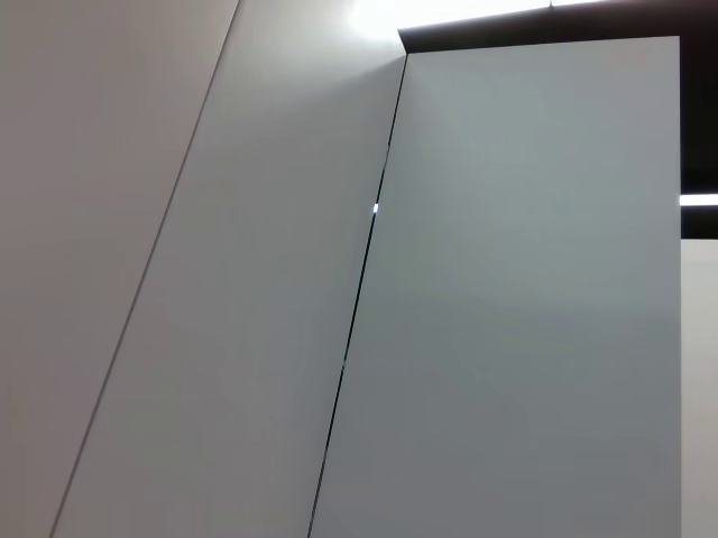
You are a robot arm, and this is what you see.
Need depth of the point at column 90, row 61 from the camera. Round it. 18 inches
Need depth of the point at column 210, row 87 from the camera. Round it. 24 inches
Need depth of the point at column 499, row 101 from the camera. Round it. 41 inches
Need depth of the point at column 239, row 49 from the camera. Round it. 25 inches
Need depth of the point at column 104, row 195 from the camera. Round it. 19 inches
Need depth of the point at column 527, row 298 from the camera. Round it. 35 inches
Judging from the image, how far is the point at column 499, row 101 from the point at column 401, row 20? Round it. 98 inches
Tell me the distance from the viewpoint to the point at column 401, row 20. Round it. 131 inches
